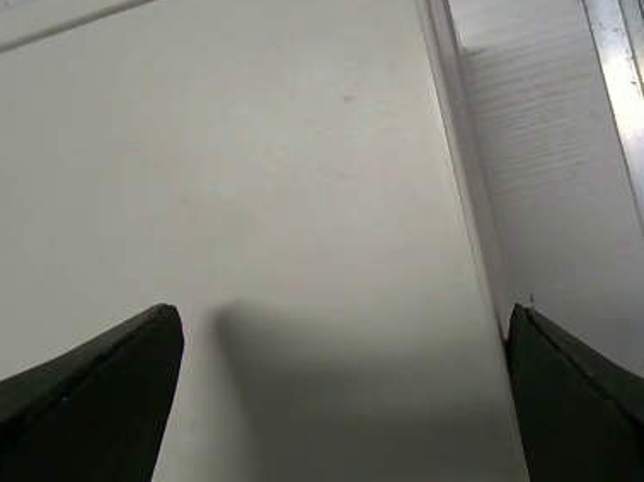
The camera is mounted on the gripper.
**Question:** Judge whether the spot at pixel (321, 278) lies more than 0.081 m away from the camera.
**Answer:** yes

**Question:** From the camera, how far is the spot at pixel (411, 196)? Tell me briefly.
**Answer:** I'd estimate 0.145 m.

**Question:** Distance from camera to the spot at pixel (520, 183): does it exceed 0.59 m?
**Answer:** no

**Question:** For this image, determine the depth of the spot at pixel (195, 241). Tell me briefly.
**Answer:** The depth is 0.163 m.

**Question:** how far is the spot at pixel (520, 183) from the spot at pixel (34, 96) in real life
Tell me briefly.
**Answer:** Somewhere around 0.199 m.

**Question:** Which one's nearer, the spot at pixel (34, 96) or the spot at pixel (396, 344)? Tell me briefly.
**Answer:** That's the spot at pixel (396, 344).

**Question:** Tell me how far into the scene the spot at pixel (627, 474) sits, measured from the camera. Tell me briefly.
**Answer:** 0.078 m from the camera.

